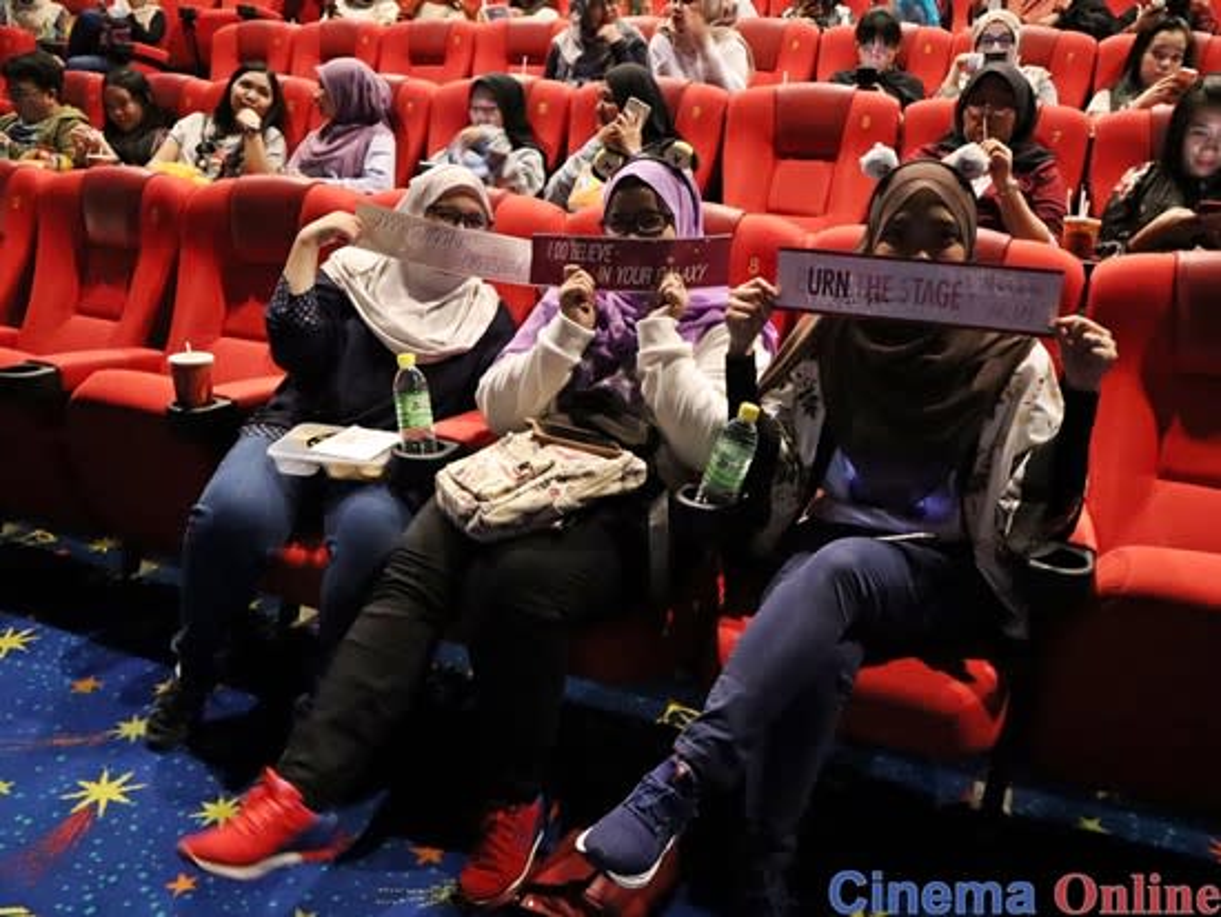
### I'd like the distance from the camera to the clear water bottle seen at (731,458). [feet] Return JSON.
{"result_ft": 8.3}

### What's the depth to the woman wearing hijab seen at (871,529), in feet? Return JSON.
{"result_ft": 8.5}

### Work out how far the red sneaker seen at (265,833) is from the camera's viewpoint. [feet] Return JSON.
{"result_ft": 8.2}

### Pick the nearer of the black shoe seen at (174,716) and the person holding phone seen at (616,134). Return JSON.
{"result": "black shoe"}

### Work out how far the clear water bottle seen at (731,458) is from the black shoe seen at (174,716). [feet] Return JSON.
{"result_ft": 3.7}

